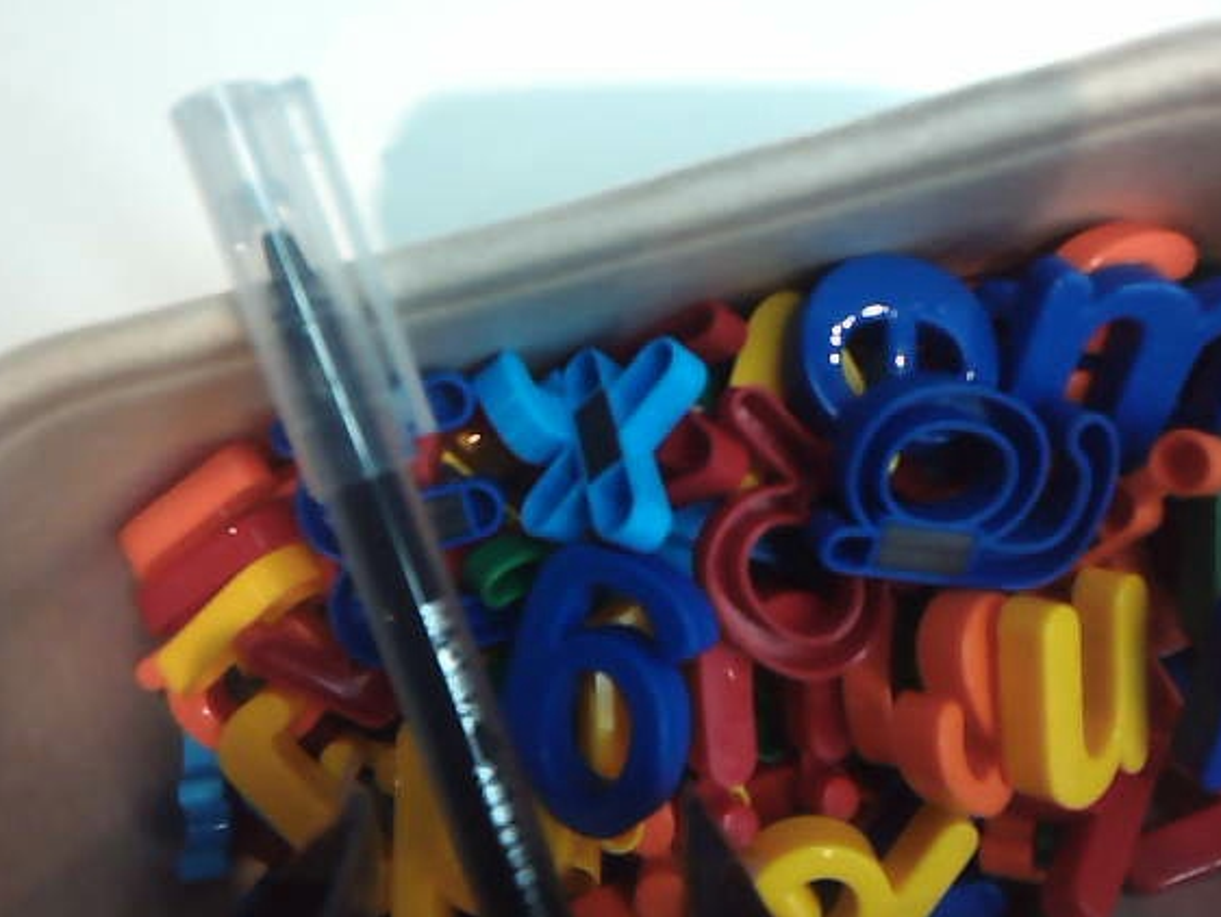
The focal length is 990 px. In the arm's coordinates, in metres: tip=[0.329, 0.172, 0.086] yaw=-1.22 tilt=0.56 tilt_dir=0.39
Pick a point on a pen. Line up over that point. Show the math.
Pen: pixel (309, 292)
Spot straight below the gripper: (522, 813)
Gap right in the image ≈ -0.019 m
Gap up in the image ≈ 0.048 m
Image right, in the arm's axes = (cos(yaw), sin(yaw)) = (cos(-1.22), sin(-1.22)) = (0.344, -0.939)
Image up, in the arm's axes = (-sin(yaw), cos(yaw)) = (0.939, 0.344)
Move = gap right × image right + gap up × image up = -0.019 × (0.344, -0.939) + 0.048 × (0.939, 0.344) = (0.039, 0.034) m
Goal = tip + move = (0.329, 0.172) + (0.039, 0.034) = (0.368, 0.206) m
Length of the move = √(0.039² + 0.034²) = 0.052 m
Lined up already (within 0.02 m)? 0.052 ≥ 0.02, so no
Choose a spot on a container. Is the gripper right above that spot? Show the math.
Container: pixel (44, 759)
Spot straight below the gripper: (522, 813)
Gap right in the image ≈ -0.062 m
Gap up in the image ≈ -0.005 m, ignoring height (the point only appears above the landing spot because of the viewpoint)
Image right, in the arm's axes = (cos(yaw), sin(yaw)) = (cos(-1.22), sin(-1.22)) = (0.344, -0.939)
Image up, in the arm's axes = (-sin(yaw), cos(yaw)) = (0.939, 0.344)
Move = gap right × image right + gap up × image up = -0.062 × (0.344, -0.939) + (-0.005) × (0.939, 0.344) = (-0.026, 0.056) m
Goal = tip + move = (0.329, 0.172) + (-0.026, 0.056) = (0.303, 0.228) m
Length of the move = √((-0.026)² + 0.056²) = 0.062 m
Lined up (within 0.02 m)? 0.062 ≥ 0.02, so no
